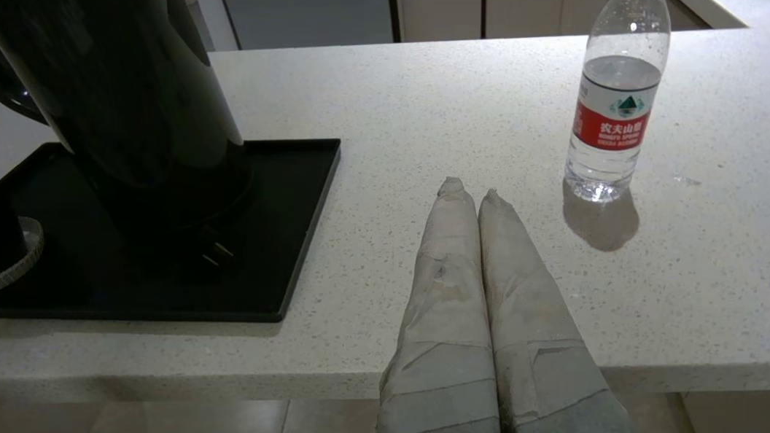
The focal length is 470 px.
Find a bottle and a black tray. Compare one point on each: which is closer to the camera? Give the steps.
Bottle: at (629, 35), depth ≈ 33.9 cm
Black tray: at (92, 281), depth ≈ 39.5 cm
Comparison: 33.9 < 39.5
Answer: bottle
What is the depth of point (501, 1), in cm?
161.3
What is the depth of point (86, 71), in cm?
32.3
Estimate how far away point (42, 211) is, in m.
0.463
